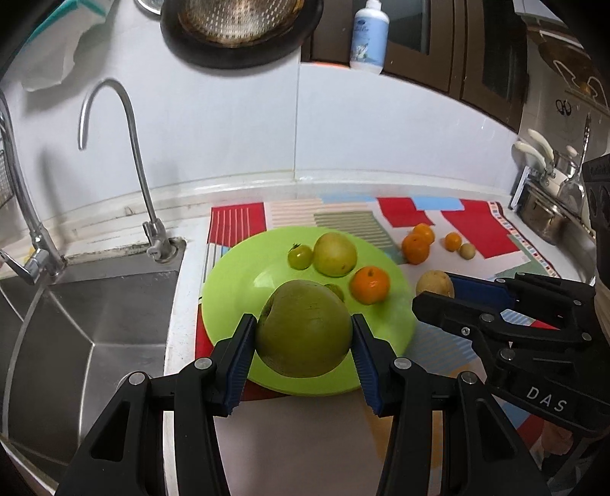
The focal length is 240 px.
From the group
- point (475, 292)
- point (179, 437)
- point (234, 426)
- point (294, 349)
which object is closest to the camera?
point (179, 437)

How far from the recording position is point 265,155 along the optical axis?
35.2 cm

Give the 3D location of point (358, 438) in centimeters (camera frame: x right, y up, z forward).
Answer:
(4.4, -14.0, 14.0)

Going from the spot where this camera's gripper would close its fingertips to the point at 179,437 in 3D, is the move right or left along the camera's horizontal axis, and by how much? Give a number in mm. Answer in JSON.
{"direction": "left", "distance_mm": 32}

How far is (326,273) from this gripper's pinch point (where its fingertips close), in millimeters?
131

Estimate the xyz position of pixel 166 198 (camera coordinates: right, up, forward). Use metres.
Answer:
(-0.231, 0.103, 0.343)

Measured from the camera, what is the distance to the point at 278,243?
0.299 metres

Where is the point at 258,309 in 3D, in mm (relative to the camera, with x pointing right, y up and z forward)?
(-44, -51, 231)

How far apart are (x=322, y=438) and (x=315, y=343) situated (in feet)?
0.375

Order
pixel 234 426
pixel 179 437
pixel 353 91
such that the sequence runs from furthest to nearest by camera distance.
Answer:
pixel 353 91, pixel 234 426, pixel 179 437

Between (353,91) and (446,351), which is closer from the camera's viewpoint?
(446,351)

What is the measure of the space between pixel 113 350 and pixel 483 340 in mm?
338

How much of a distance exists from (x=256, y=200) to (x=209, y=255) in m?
0.147

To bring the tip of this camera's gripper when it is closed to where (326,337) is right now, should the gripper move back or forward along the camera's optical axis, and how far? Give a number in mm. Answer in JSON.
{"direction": "back", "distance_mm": 37}

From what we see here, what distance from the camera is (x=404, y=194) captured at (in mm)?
437

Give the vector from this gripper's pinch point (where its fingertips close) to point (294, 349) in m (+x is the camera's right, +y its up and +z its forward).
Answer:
(-0.003, -0.002, -0.040)

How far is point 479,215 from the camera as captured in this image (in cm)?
43.6

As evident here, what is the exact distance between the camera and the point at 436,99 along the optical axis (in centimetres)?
32.0

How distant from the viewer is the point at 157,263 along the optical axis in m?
0.304

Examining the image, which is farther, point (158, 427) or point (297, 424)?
point (297, 424)

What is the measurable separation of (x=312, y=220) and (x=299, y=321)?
288mm

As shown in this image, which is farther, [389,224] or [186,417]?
[389,224]

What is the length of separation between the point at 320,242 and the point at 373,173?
24.7 cm

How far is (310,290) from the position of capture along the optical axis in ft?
0.345

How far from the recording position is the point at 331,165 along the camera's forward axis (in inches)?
15.30

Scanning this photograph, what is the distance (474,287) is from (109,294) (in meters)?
0.417

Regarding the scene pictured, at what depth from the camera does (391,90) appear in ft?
1.002
